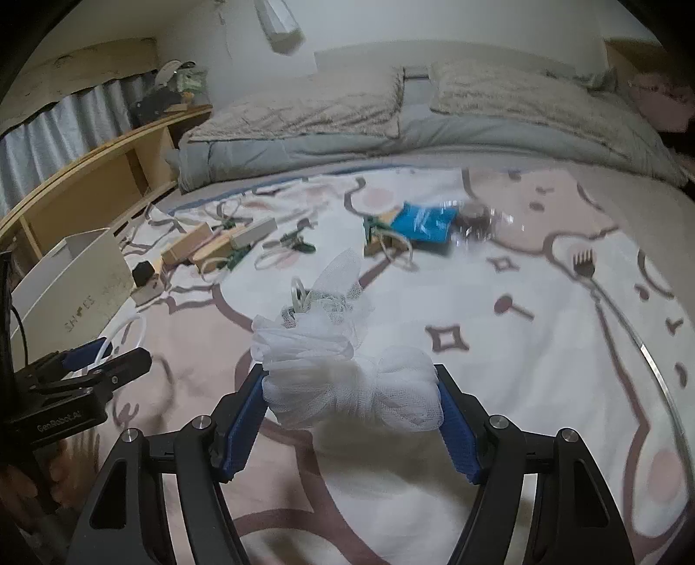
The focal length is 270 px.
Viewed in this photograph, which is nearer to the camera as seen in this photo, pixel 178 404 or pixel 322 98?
pixel 178 404

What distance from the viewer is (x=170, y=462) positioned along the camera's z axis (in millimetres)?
57

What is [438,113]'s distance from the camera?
0.601 metres

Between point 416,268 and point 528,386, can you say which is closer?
point 528,386

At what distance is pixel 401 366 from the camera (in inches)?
4.07

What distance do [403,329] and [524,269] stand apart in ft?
0.457

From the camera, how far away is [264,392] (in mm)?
97

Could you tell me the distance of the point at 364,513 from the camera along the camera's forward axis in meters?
0.102

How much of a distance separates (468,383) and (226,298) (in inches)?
9.36

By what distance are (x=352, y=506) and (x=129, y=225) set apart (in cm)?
96.8

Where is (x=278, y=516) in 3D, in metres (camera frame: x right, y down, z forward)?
(-0.038, 0.115, 0.104)

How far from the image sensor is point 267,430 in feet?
0.482

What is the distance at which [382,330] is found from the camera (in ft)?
0.648

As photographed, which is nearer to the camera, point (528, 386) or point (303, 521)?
point (303, 521)

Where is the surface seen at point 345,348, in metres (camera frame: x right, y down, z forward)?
(-0.002, 0.019, 0.103)

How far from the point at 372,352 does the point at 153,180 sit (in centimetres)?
127.8

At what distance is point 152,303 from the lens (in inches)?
11.48
